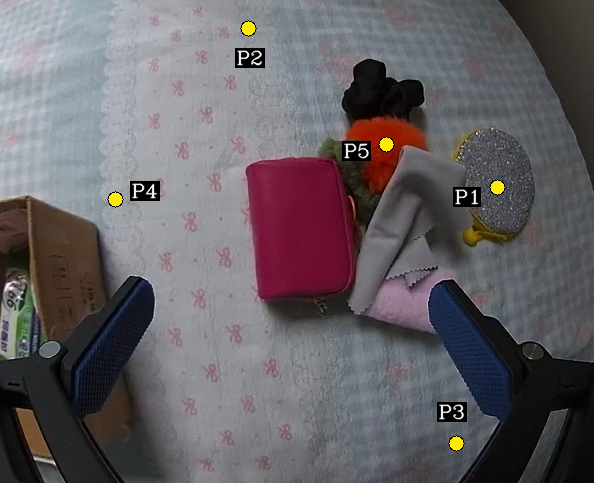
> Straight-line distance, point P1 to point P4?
I get 33.9 cm.
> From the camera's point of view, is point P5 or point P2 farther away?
Probably point P2.
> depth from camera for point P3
24.4 cm, roughly.
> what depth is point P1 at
About 26.0 cm.
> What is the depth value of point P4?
Around 24.3 cm.
